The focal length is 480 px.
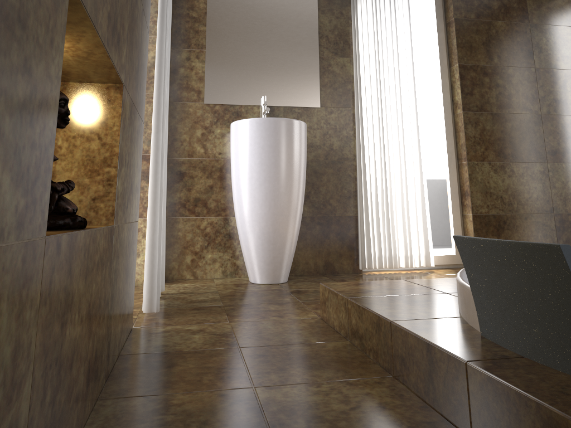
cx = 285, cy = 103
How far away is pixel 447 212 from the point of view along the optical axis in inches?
236

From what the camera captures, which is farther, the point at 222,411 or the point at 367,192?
the point at 367,192

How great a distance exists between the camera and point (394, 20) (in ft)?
11.3

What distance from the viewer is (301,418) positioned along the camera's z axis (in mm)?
917

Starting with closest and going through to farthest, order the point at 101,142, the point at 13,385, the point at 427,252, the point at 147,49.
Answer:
the point at 13,385, the point at 101,142, the point at 147,49, the point at 427,252

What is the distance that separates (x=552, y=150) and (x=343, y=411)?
3.15 m

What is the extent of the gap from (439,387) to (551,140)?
10.1 feet

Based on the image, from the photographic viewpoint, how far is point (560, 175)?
347 cm

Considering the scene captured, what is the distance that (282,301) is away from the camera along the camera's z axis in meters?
2.11

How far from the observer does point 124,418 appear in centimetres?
93

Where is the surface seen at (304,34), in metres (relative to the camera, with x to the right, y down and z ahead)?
(0.13, -0.48, 3.32)

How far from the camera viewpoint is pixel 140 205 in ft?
8.84

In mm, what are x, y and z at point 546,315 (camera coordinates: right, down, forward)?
(442, 359, 815)

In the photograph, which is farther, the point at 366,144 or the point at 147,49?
the point at 366,144

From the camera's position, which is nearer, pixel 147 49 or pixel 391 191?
pixel 147 49

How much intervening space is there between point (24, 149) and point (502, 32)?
372 centimetres

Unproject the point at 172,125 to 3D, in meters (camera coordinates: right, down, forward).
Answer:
(-0.71, 0.14, 3.02)

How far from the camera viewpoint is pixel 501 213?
3321 millimetres

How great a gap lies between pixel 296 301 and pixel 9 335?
1.77 meters

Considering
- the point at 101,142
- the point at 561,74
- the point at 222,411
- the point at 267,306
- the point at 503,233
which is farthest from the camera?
the point at 561,74

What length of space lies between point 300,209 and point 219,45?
120cm

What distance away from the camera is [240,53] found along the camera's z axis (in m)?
3.20

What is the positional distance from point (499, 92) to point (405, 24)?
2.81ft
